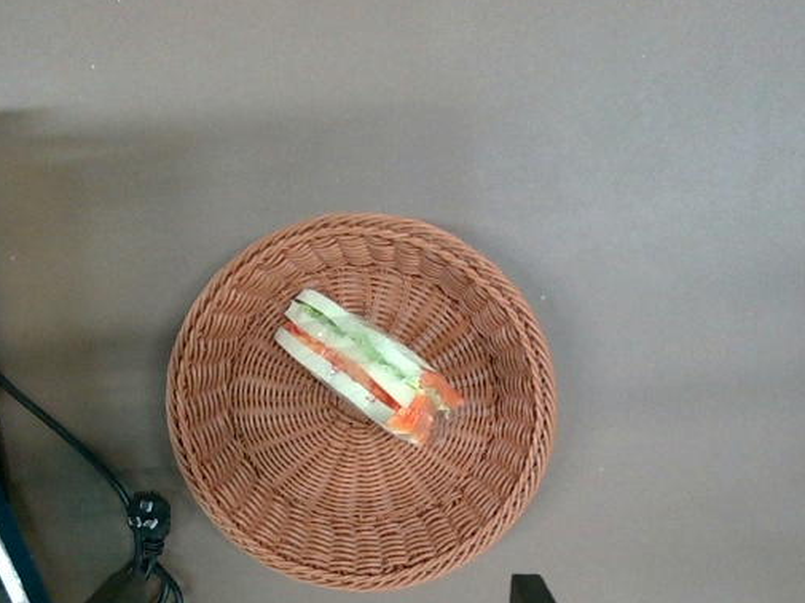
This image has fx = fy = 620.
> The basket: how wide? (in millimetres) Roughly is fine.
294
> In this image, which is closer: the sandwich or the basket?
sandwich
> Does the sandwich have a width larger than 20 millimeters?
Yes.
